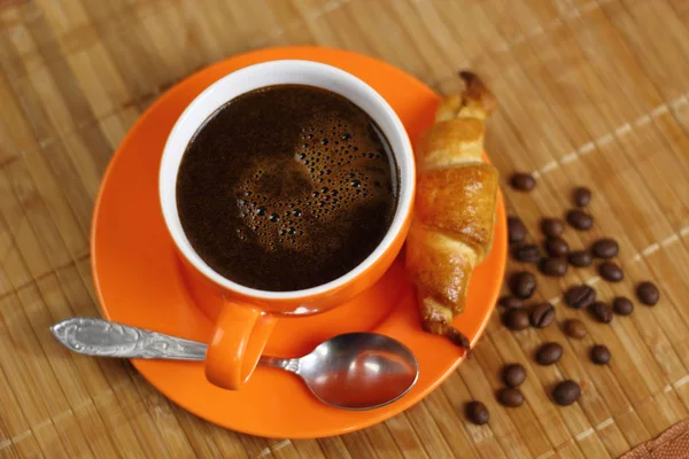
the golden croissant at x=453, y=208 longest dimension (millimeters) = 92
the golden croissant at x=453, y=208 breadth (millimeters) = 28
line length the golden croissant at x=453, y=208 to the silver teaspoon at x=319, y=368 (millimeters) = 73
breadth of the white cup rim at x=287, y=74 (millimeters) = 83
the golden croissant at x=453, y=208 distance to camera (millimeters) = 371
